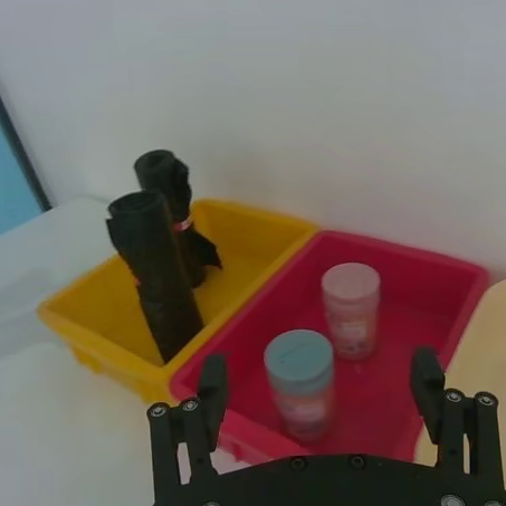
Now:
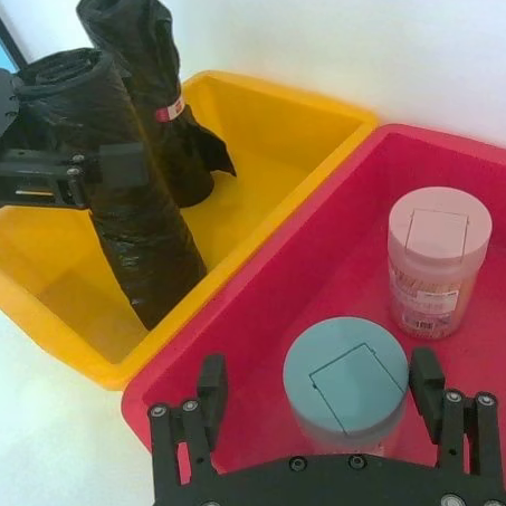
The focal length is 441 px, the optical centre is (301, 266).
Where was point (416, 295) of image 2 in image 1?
[341, 326]
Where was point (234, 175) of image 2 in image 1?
[220, 268]
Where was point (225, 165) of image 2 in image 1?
[214, 261]
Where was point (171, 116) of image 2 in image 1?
[183, 228]
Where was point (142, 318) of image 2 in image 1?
[163, 358]
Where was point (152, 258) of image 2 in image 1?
[174, 314]
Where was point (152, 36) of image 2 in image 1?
[177, 181]
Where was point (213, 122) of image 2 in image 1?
[206, 232]
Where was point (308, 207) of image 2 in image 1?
[274, 279]
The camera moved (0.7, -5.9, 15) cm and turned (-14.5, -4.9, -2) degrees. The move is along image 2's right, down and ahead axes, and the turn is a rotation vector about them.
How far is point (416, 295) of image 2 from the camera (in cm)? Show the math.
Same point in image 1: (341, 326)
Lens distortion: small
Without the rotation = (341, 326) rotated by (14.5, 4.9, 2) degrees = (379, 216)
Parallax in y = 216 - 295 = -79 px
Pixels from centre = 216 - 266 = -50 px
Depth = (focal length * move down - pixels from centre * move ahead) / parallax = (441 * (-5.9) - (-50) * 15) / (-79) = (-2601.9 - (-750)) / (-79) = -1851.9 / (-79) = 23.4 cm
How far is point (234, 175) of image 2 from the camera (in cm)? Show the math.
Same point in image 1: (220, 268)
Lens distortion: small
Without the rotation = (220, 268) rotated by (14.5, 4.9, 2) degrees = (259, 152)
Parallax in x = 259 - 234 = 25 px
Pixels from centre = 259 - 301 = -42 px
Depth = (focal length * move right - pixels from centre * move ahead) / parallax = (441 * 0.7 - (-42) * 15) / 25 = (308.7 - (-630)) / 25 = 938.7 / 25 = 37.5 cm
